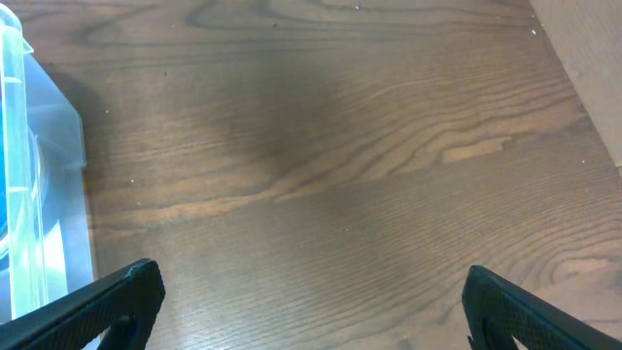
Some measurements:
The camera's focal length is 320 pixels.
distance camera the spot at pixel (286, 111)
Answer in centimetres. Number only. 39.4
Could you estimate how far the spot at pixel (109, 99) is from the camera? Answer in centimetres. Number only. 36.1
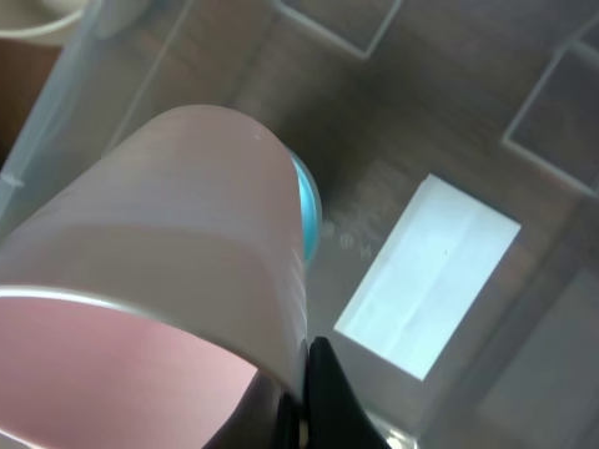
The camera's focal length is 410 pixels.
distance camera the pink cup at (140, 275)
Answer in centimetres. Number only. 7.0
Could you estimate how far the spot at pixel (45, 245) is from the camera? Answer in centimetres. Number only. 7.4
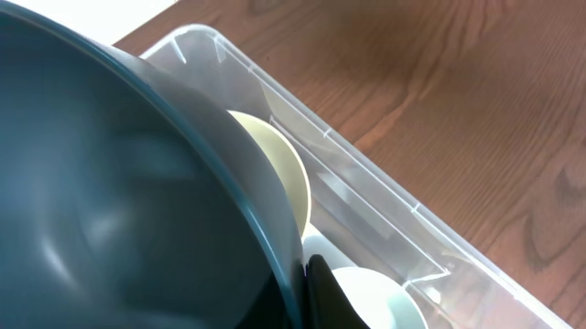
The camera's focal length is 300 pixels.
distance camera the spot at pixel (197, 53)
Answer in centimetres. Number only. 25.8
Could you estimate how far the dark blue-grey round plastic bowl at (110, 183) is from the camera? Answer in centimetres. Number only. 13.4
